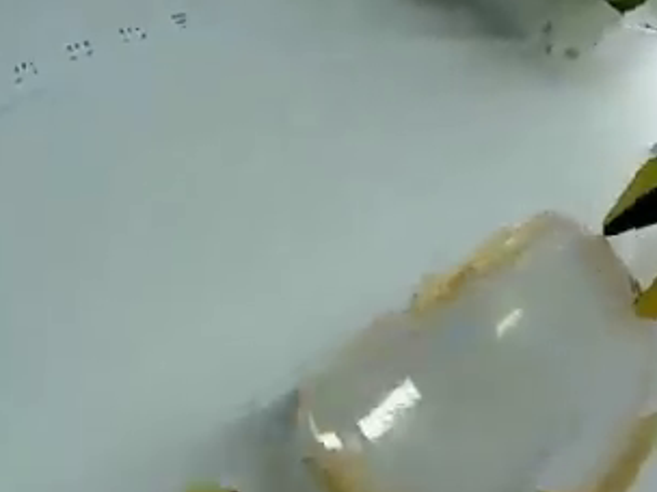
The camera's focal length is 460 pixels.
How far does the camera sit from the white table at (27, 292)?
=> approx. 188 mm
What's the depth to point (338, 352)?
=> approx. 215 mm
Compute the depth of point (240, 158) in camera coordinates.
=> approx. 262 mm
